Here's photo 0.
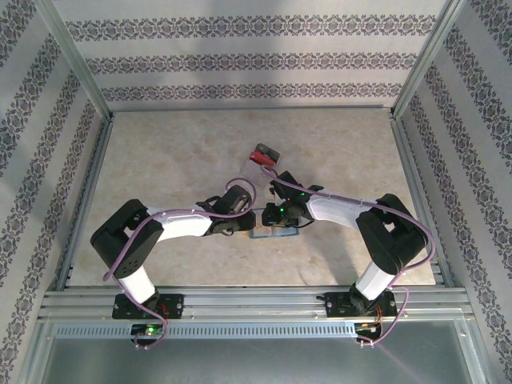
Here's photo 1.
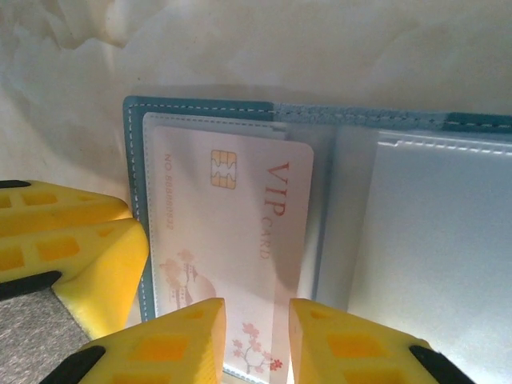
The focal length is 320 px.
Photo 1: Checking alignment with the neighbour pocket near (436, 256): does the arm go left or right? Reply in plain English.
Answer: Easy: right.
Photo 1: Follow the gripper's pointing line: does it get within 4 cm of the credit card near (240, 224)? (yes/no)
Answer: Yes.
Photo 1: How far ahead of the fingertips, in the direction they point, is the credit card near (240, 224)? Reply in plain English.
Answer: It's 2.2 cm.
